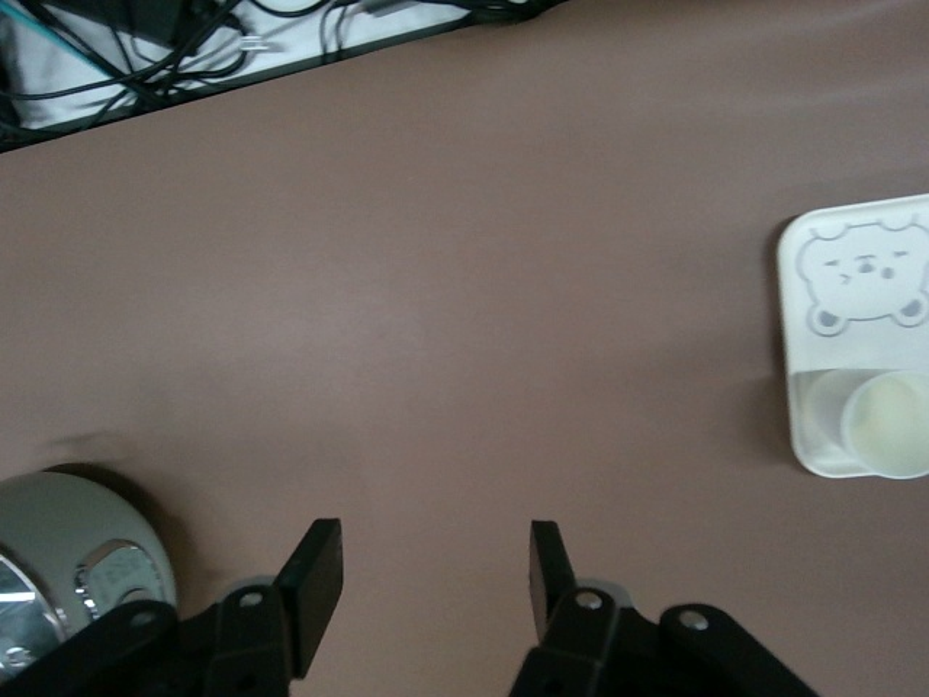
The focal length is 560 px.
Operator: You're looking through the wrist camera. How would you move to aim straight at the white cup located at column 873, row 413, in cm?
Robot: That's 29.8 centimetres right and 0.0 centimetres up.
Operator: What distance separates the white cup located at column 873, row 413 from the camera, in cm?
Robot: It's 39.8 centimetres away.
